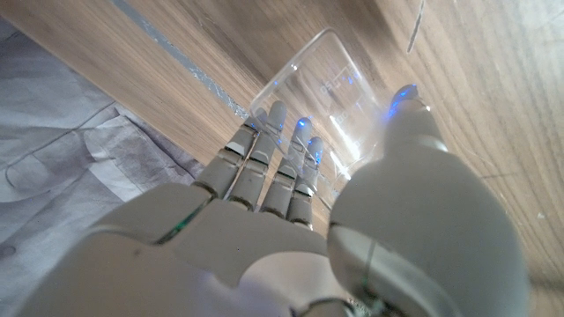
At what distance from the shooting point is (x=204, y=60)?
0.218 m

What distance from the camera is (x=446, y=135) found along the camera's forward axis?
0.579 feet

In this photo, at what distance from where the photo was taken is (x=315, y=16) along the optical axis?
0.476ft

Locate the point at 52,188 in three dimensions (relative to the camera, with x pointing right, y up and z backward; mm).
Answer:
(-362, -34, -304)

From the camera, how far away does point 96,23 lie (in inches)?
9.45

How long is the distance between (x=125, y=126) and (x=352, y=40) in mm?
433

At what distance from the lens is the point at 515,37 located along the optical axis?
4.53 inches

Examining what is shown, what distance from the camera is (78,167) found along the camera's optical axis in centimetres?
32.8

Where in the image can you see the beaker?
(322, 92)

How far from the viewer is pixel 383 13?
0.130m

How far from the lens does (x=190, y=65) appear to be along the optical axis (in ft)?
0.762

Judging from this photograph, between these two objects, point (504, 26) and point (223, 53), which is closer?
point (504, 26)

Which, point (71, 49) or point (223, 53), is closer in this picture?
point (223, 53)

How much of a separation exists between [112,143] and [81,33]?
0.169 meters

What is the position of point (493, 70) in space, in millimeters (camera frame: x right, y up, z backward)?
(138, 58, -130)

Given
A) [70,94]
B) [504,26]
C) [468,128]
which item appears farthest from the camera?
[70,94]

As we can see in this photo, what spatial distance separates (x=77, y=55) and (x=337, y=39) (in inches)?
15.98

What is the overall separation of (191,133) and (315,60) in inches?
11.34
